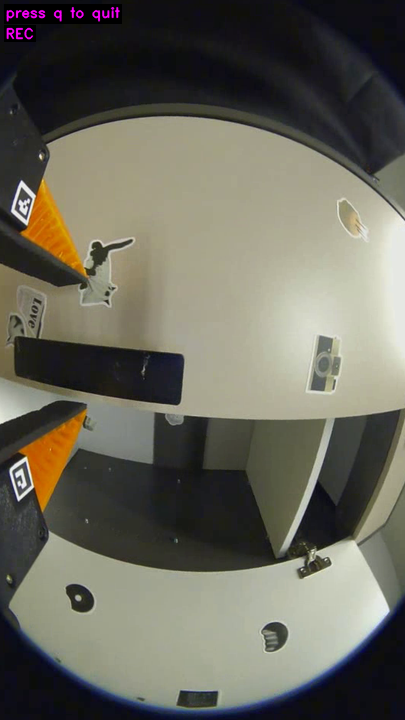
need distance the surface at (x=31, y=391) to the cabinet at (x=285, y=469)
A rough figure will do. About 45 centimetres
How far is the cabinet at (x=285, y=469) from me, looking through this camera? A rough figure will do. About 31 centimetres
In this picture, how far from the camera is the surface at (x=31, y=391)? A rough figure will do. About 30 centimetres
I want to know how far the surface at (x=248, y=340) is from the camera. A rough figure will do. About 17 centimetres
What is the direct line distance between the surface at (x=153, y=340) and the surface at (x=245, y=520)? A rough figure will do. About 35 centimetres
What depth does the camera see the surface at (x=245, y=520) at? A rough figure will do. About 34 centimetres
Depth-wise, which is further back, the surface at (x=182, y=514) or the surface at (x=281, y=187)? The surface at (x=182, y=514)
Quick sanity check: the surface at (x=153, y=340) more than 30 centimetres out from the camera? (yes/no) No
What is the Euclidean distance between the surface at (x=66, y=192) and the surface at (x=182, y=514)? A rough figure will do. About 46 centimetres
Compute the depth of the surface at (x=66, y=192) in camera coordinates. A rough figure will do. About 14 centimetres
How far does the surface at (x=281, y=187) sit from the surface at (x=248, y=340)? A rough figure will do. About 13 centimetres
